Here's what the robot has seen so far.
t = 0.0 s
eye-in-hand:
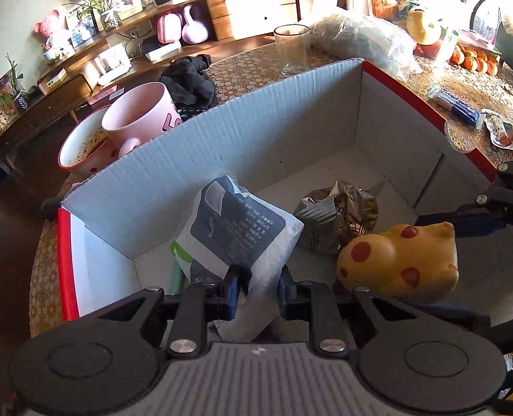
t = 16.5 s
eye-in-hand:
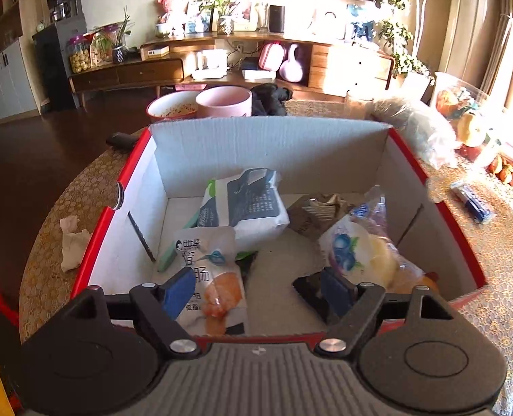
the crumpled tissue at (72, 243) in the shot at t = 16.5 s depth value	0.243 m
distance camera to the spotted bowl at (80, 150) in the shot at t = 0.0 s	0.314 m
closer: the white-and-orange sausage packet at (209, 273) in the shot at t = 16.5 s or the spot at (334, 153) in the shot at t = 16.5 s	the white-and-orange sausage packet at (209, 273) in the shot at t = 16.5 s
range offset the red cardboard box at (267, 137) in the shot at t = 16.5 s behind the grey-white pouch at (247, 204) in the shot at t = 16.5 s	0.047 m
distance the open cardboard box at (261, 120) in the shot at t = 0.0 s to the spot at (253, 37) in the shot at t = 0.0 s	1.493 m
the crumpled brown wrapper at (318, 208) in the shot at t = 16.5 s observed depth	0.236 m
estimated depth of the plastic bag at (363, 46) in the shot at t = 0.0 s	0.312 m
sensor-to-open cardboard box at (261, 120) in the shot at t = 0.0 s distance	0.191 m
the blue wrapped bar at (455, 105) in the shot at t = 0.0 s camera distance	0.269 m
